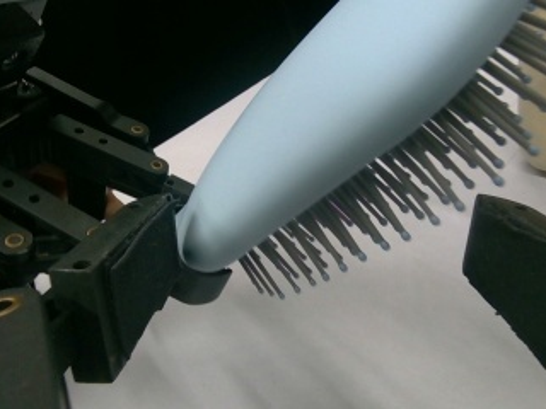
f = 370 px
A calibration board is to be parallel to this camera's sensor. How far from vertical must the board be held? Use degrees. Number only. 33
